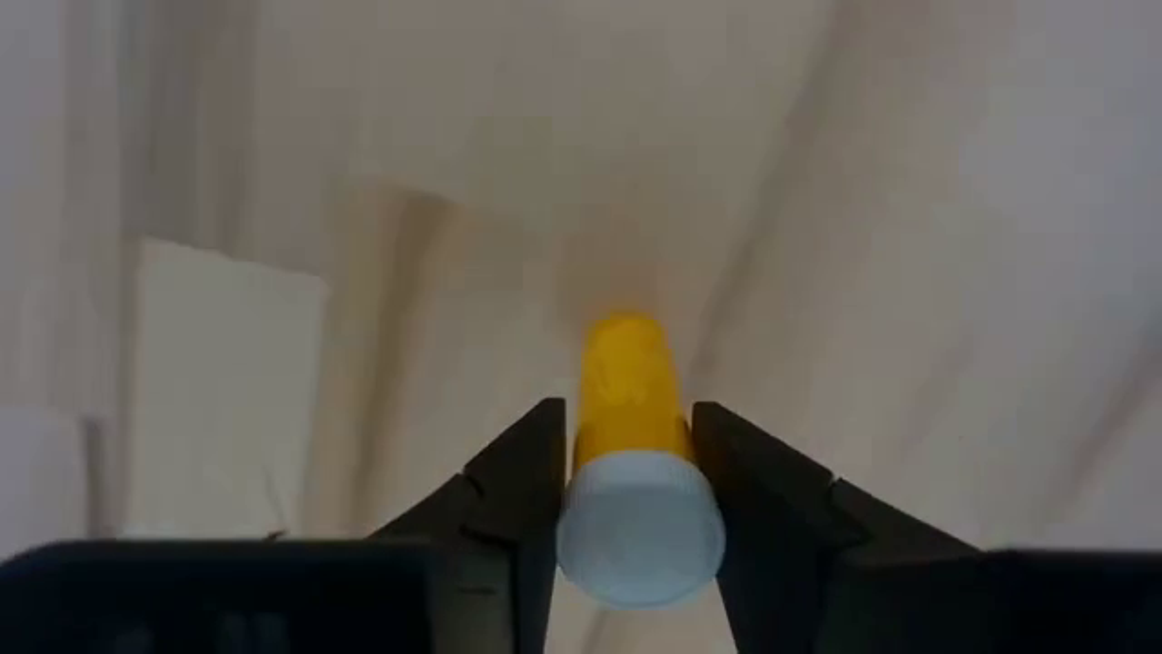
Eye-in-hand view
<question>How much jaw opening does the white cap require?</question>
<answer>0.023 m</answer>
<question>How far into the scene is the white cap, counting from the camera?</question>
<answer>0.080 m</answer>
